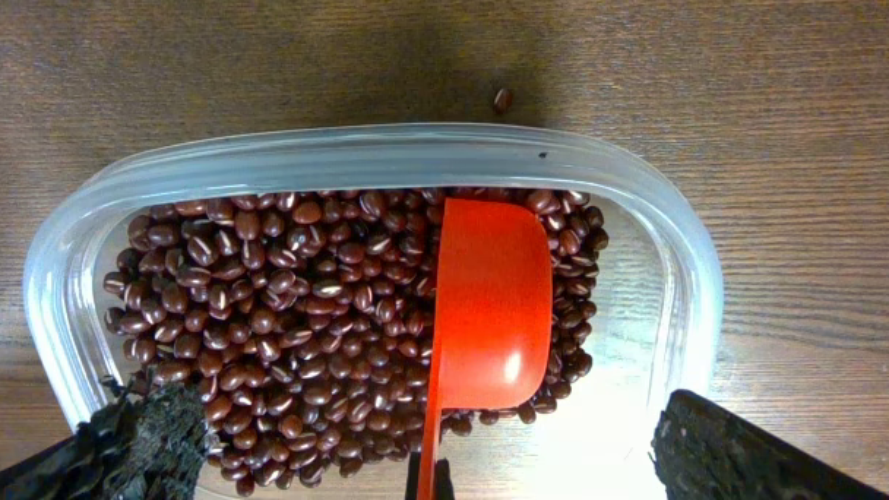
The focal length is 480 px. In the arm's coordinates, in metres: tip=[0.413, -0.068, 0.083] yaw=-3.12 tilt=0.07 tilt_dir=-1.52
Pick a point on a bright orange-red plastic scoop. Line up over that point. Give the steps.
Bright orange-red plastic scoop: pixel (494, 266)
Spot straight below the gripper: (437, 354)
Error right in the image ≈ 0.013 m
Error up in the image ≈ 0.019 m
Image right, in the arm's axes = (cos(yaw), sin(yaw)) = (cos(-3.12), sin(-3.12)) = (-1.000, -0.022)
Image up, in the arm's axes = (-sin(yaw), cos(yaw)) = (0.022, -1.000)
Move = error right × image right + error up × image up = 0.013 × (-1.000, -0.022) + 0.019 × (0.022, -1.000) = (-0.013, -0.019) m
Target = tip + move = (0.413, -0.068) + (-0.013, -0.019) = (0.400, -0.087) m
Length of the move = √((-0.013)² + (-0.019)²) = 0.023 m
Lined up to begin with (within 0.02 m)? 0.023 ≥ 0.02, so no
